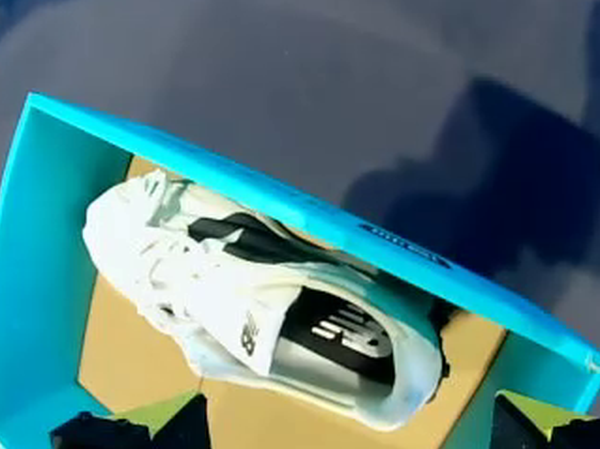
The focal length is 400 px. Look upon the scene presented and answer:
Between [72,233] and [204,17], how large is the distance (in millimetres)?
230

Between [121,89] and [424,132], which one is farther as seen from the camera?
[121,89]

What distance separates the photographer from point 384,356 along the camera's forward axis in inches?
9.83

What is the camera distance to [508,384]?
219 mm

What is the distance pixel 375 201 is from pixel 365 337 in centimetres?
10.2

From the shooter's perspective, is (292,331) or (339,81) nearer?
(292,331)

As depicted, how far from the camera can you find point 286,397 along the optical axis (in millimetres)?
310

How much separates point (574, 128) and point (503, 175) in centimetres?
7.7

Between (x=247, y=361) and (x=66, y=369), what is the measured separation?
27.9 cm

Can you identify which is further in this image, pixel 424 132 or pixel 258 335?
pixel 424 132

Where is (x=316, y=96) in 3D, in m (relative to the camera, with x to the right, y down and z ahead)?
(0.012, -0.103, 0.308)

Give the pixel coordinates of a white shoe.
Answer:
[260, 314]

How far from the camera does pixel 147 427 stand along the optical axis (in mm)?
77

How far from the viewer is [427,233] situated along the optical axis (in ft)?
0.937

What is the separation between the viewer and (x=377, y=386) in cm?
23.9

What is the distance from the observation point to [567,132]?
25.6 centimetres

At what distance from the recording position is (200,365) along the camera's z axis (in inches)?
8.59

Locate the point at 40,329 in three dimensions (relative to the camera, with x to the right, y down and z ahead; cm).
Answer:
(-24.4, 9.1, 30.2)
